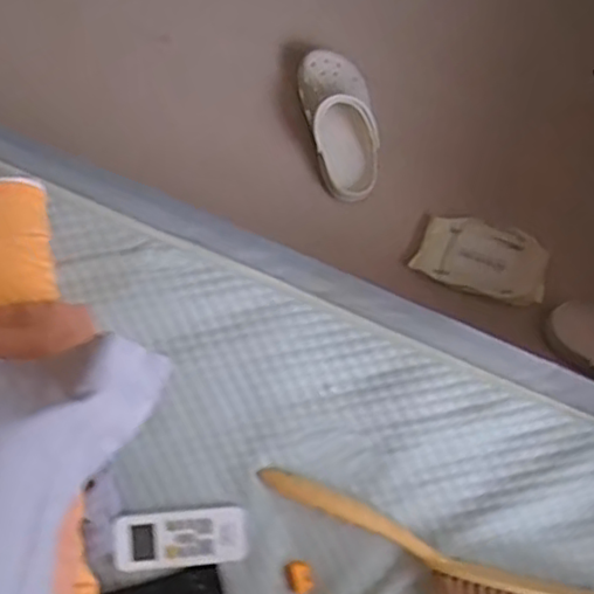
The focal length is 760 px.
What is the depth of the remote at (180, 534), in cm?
76.1
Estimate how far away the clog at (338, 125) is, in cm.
119.8
